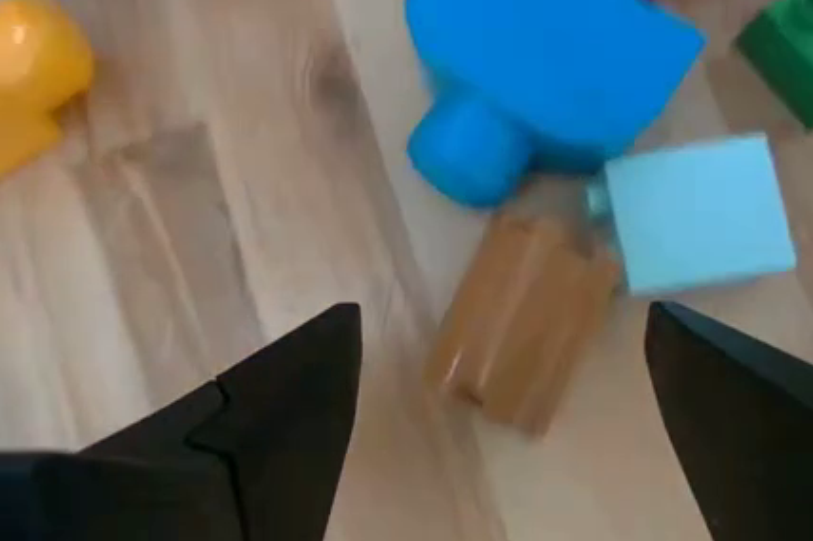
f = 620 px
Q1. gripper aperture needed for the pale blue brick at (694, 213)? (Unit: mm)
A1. approximately 41 millimetres

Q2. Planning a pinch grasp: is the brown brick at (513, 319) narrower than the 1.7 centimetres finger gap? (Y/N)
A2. N

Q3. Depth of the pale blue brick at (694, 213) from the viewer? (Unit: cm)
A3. approximately 14.0 centimetres

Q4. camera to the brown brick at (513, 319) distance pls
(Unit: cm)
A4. approximately 12.6 centimetres

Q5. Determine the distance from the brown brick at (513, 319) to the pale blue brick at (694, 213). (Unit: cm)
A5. approximately 5.0 centimetres

